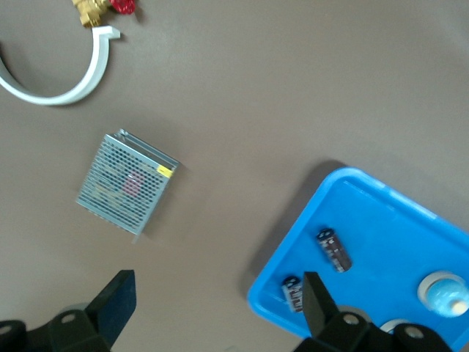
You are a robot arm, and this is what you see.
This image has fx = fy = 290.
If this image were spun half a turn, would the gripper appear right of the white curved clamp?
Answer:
No
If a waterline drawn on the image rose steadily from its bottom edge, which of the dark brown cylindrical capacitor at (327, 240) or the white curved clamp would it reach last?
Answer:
The white curved clamp
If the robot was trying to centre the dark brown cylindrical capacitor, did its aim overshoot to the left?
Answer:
Yes
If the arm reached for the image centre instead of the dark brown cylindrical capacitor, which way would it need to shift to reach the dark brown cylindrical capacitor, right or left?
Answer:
Right
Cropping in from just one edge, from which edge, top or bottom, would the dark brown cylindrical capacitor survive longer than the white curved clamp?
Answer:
Top
